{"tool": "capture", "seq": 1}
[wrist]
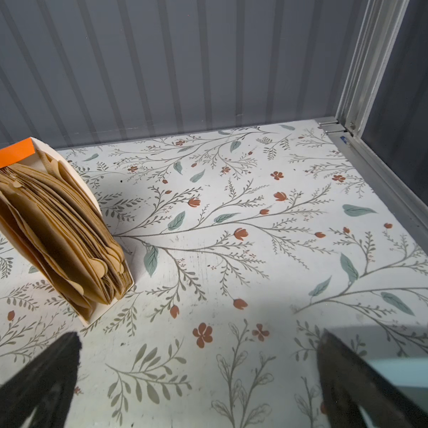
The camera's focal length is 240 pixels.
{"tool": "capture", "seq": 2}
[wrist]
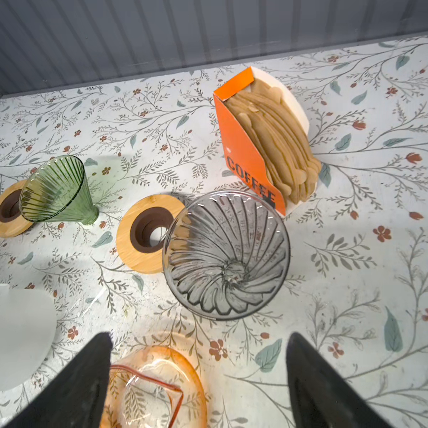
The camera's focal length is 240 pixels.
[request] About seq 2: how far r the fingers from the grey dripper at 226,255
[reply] 173 mm
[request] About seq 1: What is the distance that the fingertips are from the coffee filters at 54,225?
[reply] 155 mm
